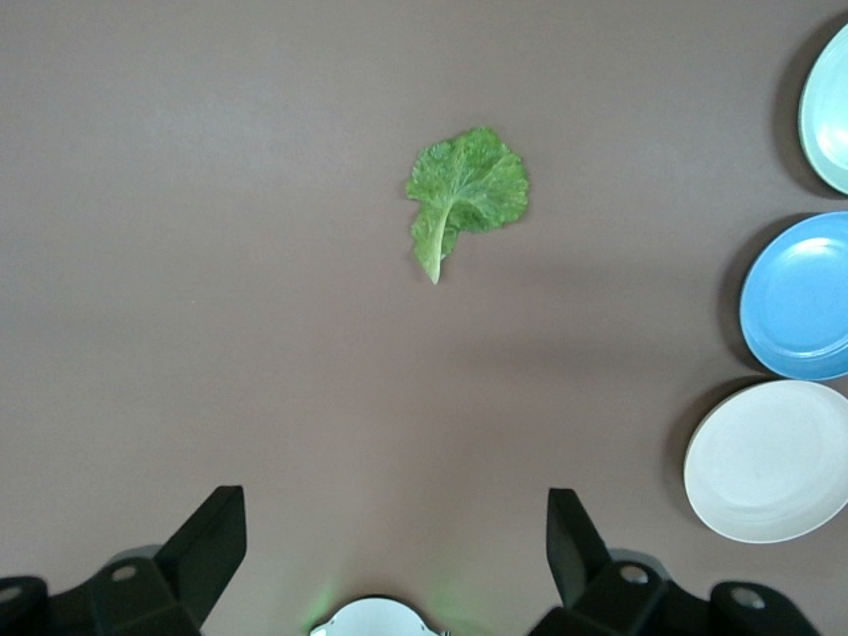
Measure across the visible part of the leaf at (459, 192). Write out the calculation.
True size ≈ 14.0 cm
Endpoints: (411, 231), (512, 151)
Size in the image = √((512 - 411)² + (231 - 151)²) = 129 px
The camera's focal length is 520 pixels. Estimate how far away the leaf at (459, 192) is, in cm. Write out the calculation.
Depth = focal length × true size / size in the image = 520 × 14.0 / 129 = 56.4 cm
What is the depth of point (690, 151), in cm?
56.6
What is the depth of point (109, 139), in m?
0.561
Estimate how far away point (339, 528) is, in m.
0.687
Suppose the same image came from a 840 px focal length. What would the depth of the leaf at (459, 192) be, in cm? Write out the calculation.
Depth = focal length × true size / size in the image = 840 × 14.0 / 129 = 91.2 cm
